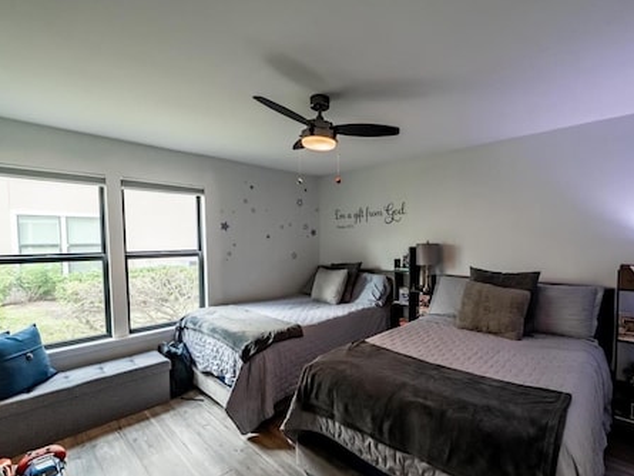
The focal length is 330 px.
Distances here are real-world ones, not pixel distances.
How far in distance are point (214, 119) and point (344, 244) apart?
2.43 metres

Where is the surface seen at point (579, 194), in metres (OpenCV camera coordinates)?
(2.24, -0.36, 2.58)

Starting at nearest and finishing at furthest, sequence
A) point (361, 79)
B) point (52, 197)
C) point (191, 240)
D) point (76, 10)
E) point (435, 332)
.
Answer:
point (76, 10), point (361, 79), point (435, 332), point (52, 197), point (191, 240)

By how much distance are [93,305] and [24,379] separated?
0.82m

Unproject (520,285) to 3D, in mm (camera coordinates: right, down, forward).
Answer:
(1671, 395, 2480)

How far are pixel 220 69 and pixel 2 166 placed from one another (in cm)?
209

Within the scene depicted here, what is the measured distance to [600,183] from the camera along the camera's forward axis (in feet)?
8.12

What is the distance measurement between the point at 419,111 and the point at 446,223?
146 centimetres

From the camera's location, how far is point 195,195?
12.6 ft

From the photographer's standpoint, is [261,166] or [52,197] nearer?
[52,197]

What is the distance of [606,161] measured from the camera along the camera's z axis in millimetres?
2447

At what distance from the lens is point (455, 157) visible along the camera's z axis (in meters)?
3.40

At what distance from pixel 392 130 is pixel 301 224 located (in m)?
2.71

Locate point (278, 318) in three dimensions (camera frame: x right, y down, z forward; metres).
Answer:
(-0.33, 0.78, 3.15)

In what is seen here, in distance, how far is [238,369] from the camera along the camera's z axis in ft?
8.25

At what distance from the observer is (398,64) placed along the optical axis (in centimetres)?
181

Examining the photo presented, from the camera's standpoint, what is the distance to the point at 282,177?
454cm

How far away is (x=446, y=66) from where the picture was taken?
70.4 inches

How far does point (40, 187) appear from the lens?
10.1 feet

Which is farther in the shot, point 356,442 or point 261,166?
point 261,166

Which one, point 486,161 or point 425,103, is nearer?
point 425,103

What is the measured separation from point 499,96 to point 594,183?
125cm

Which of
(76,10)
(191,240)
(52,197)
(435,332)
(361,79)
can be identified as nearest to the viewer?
(76,10)
